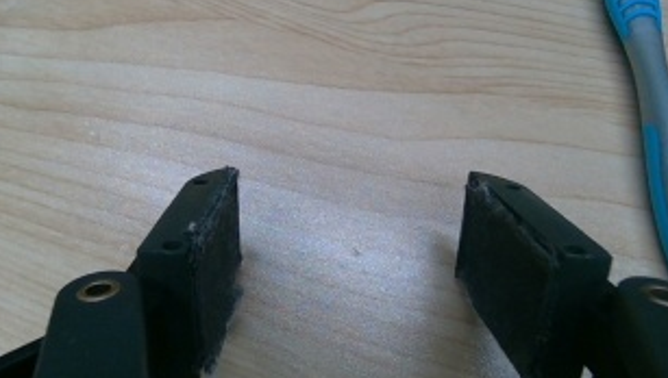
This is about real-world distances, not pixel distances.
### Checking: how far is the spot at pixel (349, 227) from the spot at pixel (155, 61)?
Around 0.076 m

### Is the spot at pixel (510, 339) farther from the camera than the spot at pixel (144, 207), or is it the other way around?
The spot at pixel (144, 207)

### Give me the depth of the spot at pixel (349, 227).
Around 0.113 m

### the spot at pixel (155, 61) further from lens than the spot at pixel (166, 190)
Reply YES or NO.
YES

